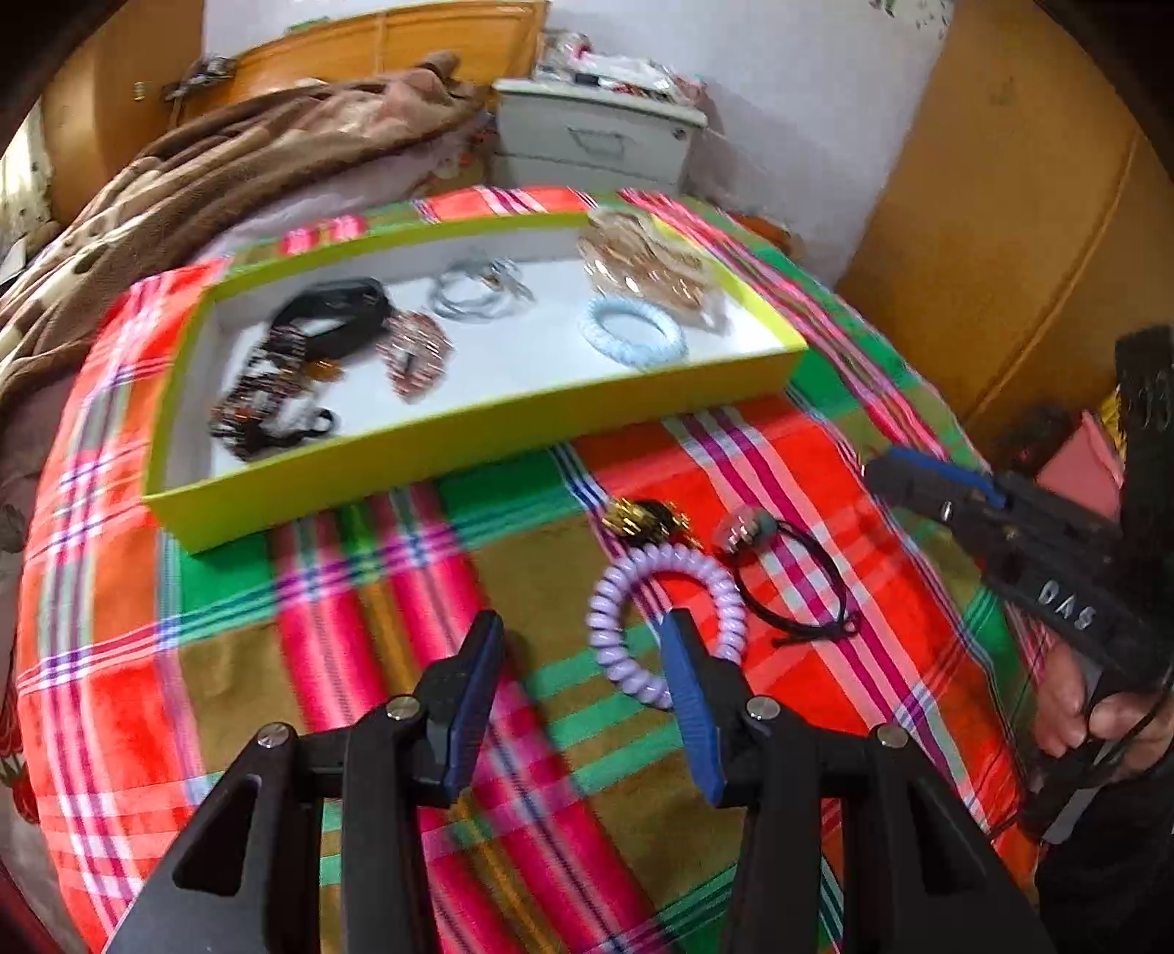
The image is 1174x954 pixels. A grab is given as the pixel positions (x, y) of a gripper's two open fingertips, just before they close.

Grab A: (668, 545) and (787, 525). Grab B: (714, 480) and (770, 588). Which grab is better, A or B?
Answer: B

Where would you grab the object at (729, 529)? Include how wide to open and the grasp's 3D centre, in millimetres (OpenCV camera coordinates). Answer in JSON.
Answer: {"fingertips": [[719, 491], [759, 578]], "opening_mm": 37, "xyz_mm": [58, 10, 157]}

